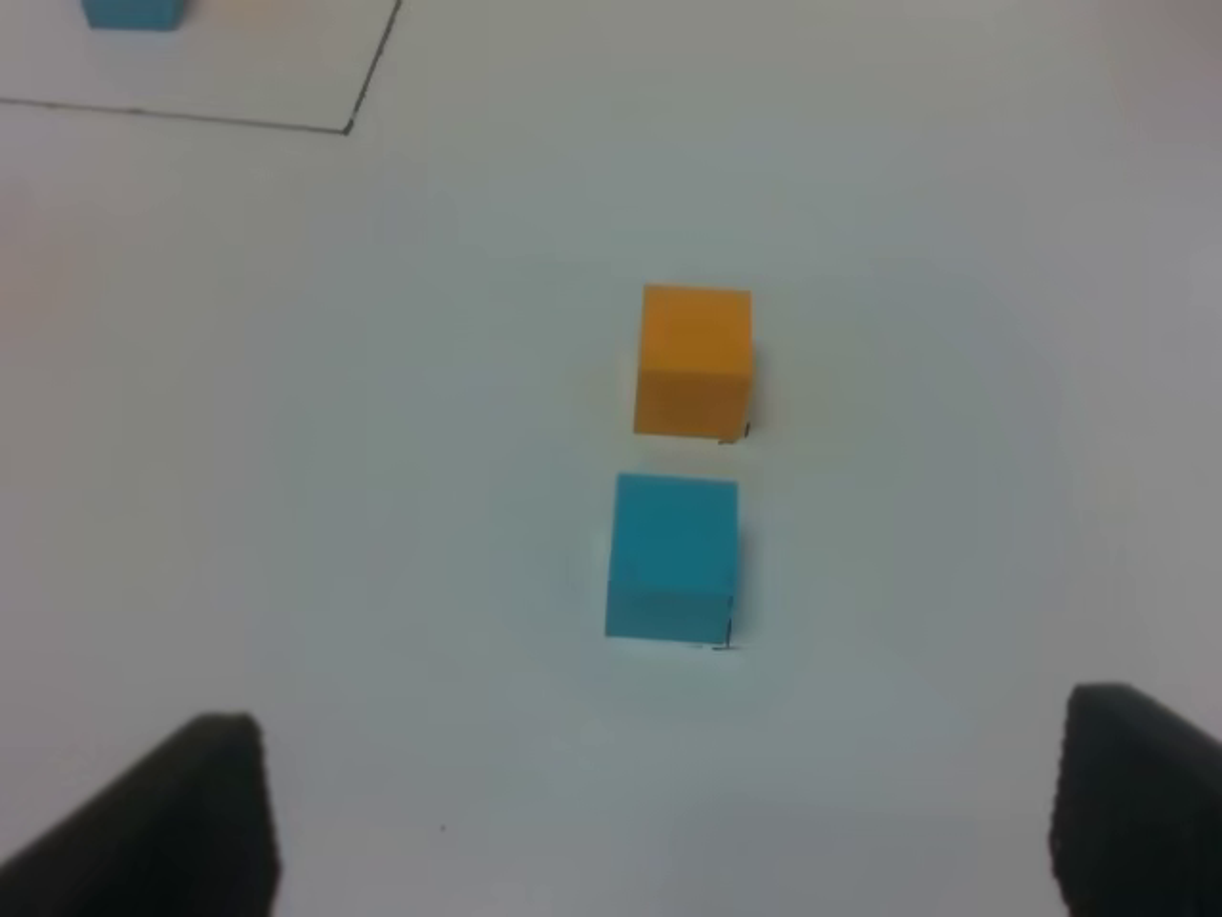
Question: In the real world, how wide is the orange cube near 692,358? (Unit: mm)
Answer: It's about 40 mm across.

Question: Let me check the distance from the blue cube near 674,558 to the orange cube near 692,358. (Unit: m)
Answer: Roughly 0.081 m in a straight line.

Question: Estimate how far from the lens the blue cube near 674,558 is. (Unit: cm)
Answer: Approximately 36.6 cm.

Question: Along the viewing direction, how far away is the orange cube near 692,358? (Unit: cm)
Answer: 41.1 cm, roughly.

